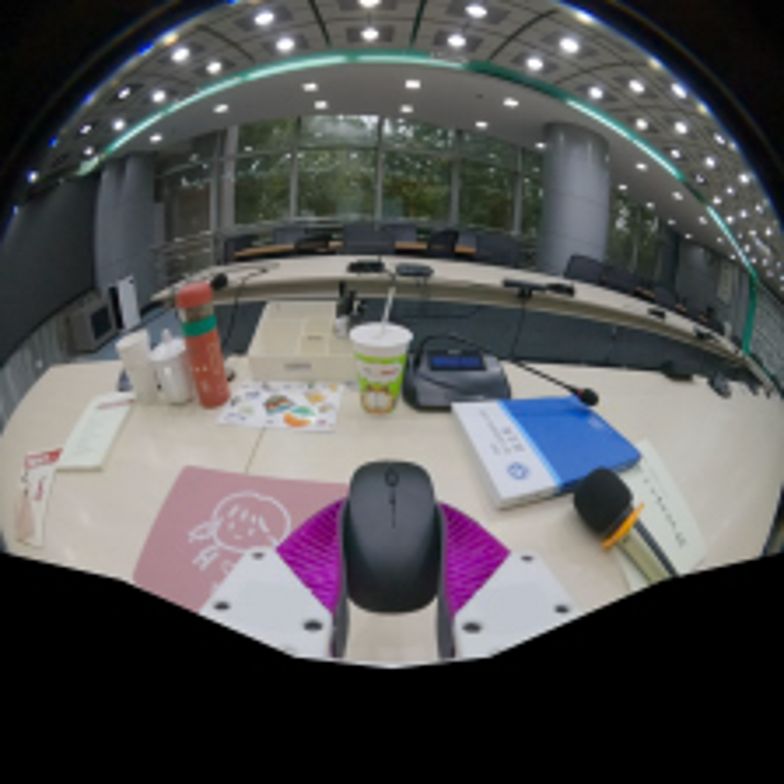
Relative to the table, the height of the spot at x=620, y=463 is 3.1 centimeters.
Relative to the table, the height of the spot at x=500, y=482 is 2.7 centimeters.
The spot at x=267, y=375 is 1.5 centimeters above the table.
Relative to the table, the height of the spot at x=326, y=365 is 3.7 centimeters.
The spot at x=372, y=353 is 11.9 centimeters above the table.
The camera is 30.5 centimeters above the table.
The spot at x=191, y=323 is 16.5 centimeters above the table.
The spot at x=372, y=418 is 0.0 centimeters above the table.
